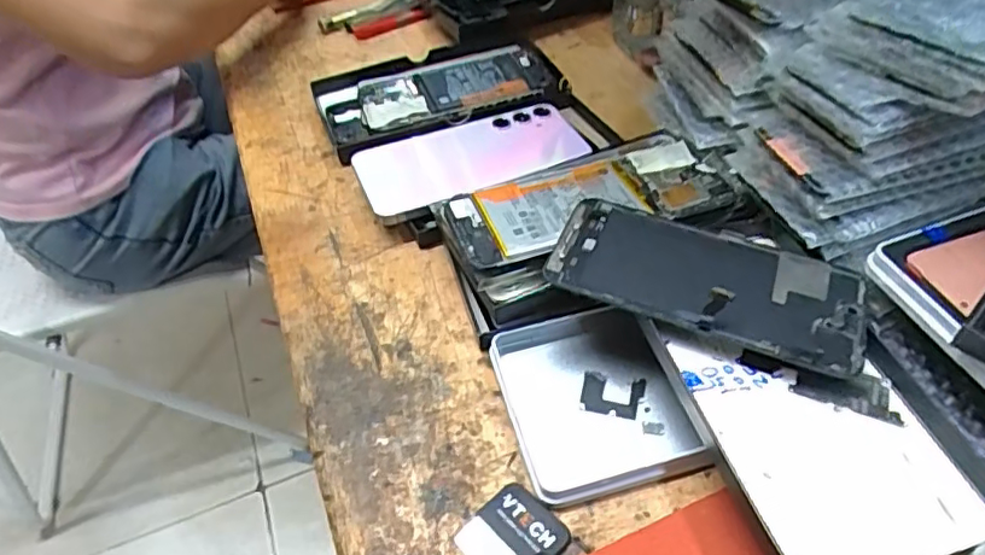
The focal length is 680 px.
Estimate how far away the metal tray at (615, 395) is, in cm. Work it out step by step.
Opposite edges: (571, 314), (627, 490)
Real span across the view ~ 9.7 cm
Span in the image = sqrt((627 - 571)**2 + (490 - 314)**2) = 185 px
Distance = focal length * real span / span in the image = 680 * 9.7 / 185 = 35.7 cm
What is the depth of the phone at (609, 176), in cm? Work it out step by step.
Opposite edges: (455, 246), (718, 174)
Real span across the view ~ 16.9 cm
Span in the image = sqrt((718 - 455)**2 + (246 - 174)**2) = 273 px
Distance = focal length * real span / span in the image = 680 * 16.9 / 273 = 42.1 cm
